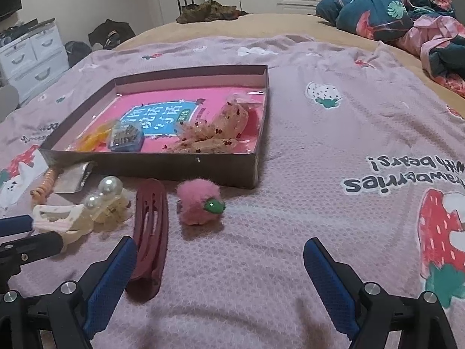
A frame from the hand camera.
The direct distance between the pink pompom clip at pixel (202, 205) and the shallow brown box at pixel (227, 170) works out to 48 mm.
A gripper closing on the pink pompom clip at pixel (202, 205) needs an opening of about 33 mm.
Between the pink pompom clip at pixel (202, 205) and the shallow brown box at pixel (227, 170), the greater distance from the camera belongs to the shallow brown box.
